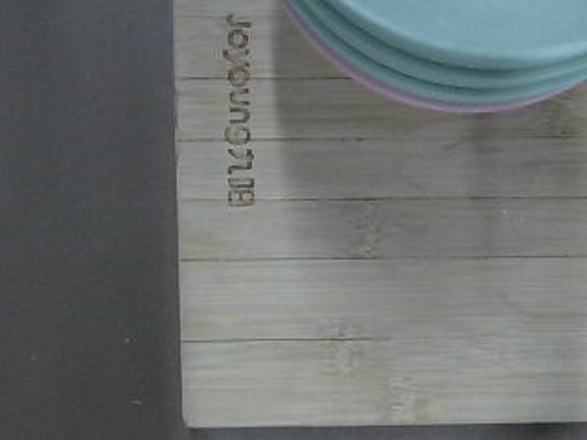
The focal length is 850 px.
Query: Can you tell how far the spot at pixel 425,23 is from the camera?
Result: 24.9 centimeters
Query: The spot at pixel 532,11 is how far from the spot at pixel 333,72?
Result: 8.9 centimeters
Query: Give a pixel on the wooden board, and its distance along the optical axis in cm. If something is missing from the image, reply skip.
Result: 477,269, 31.8 centimeters
